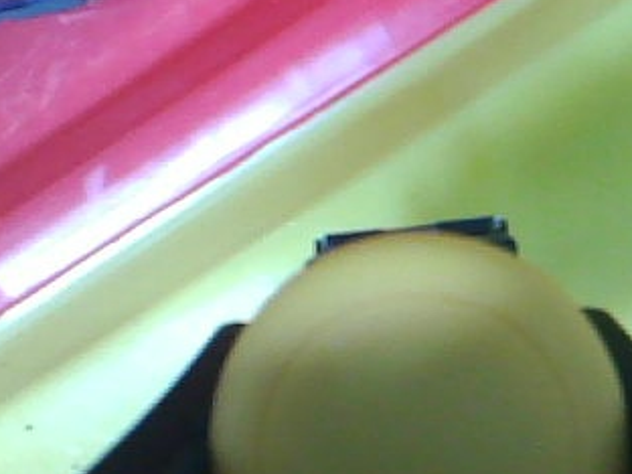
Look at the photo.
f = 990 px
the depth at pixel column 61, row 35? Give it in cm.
18.8cm
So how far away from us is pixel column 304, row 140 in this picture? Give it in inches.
6.1in
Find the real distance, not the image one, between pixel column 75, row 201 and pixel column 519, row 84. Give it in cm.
7.8cm
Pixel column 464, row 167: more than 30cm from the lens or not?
nope
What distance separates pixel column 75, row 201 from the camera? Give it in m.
0.163m
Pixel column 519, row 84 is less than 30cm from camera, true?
yep
